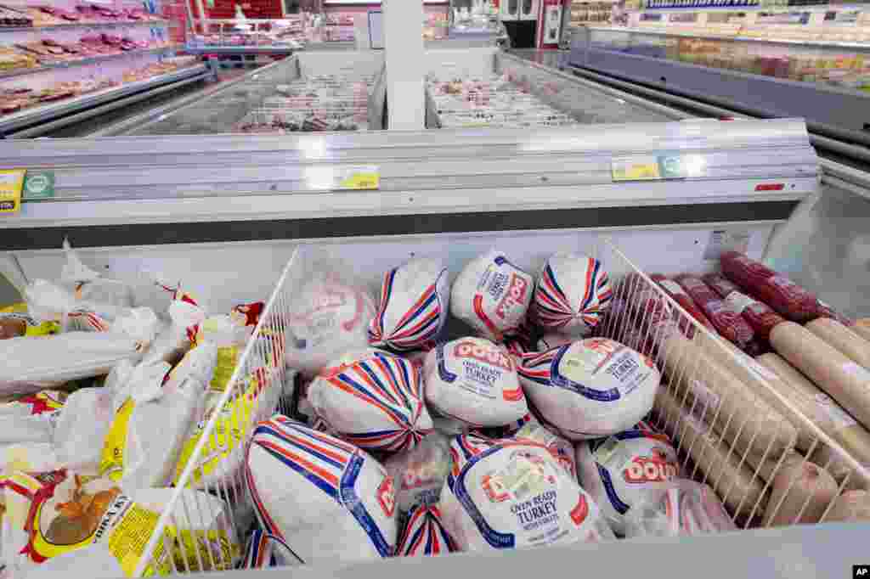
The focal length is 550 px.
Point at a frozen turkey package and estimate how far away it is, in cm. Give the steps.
Location: (514, 497)
Edge pixels: (448, 478), (612, 532)
Span in the image = √((612 − 448)² + (532 − 478)²) = 173 px
True span ≈ 29.2 cm
Depth = focal length × true span ÷ span in the image = 550 × 29.2 ÷ 173 = 92.8 cm
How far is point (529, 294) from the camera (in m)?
1.424
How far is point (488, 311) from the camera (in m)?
1.364
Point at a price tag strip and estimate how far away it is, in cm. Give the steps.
Location: (657, 167)
Edge pixels: (611, 170), (705, 165)
Span in the image = √((705 − 611)² + (170 − 165)²) = 94 px
True span ≈ 24.7 cm
Depth = focal length × true span ÷ span in the image = 550 × 24.7 ÷ 94 = 144.5 cm
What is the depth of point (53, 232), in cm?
138.6
